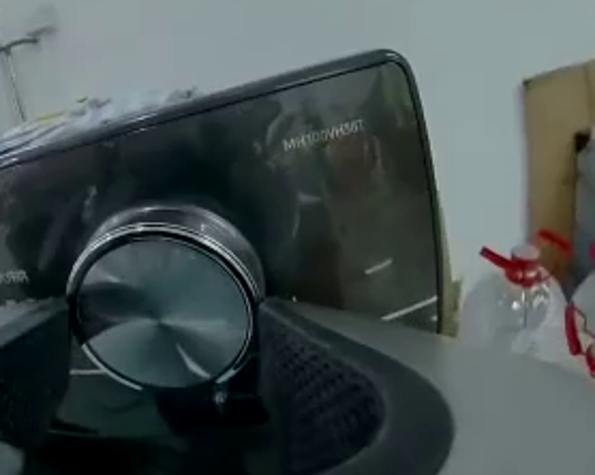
So how far away from us is the dial in this picture? I need it in inches. Roughly is fine.
4
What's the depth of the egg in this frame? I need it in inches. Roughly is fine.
Not in the image
If I'm looking through this camera, how far away is point [227, 277]? I need it in inches. Roughly is fine.
4
